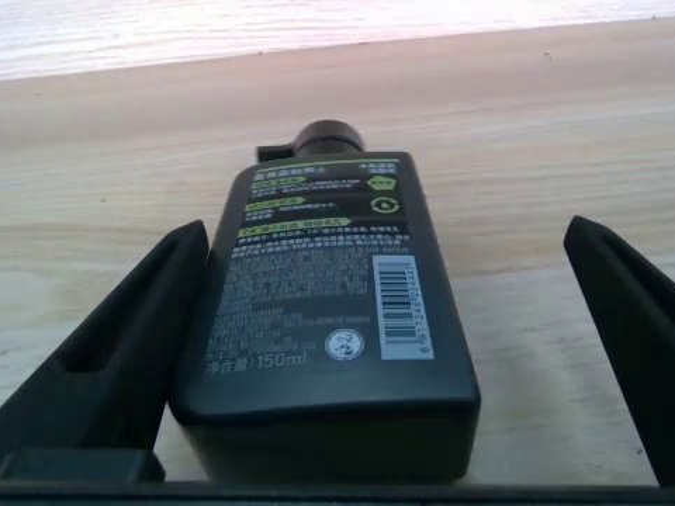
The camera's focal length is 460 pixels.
- Say the depth of the surface at (x=156, y=294). Report lengths in centimeters.
- 9.3 cm
- please estimate depth for the surface at (x=274, y=198)
Report lengths in centimeters.
- 13.6 cm
- Given the surface at (x=398, y=217) and the surface at (x=672, y=442), return the one closer to the camera.
- the surface at (x=672, y=442)
- Which is closer to the camera if you compare the surface at (x=672, y=426) and the surface at (x=383, y=234)?
- the surface at (x=672, y=426)
- Quick check: how far is the surface at (x=398, y=217) from the surface at (x=156, y=294)? Report lengths in centimeters.
- 6.5 cm
- camera to the surface at (x=269, y=464) distance pls
Report lengths in centimeters.
- 9.4 cm
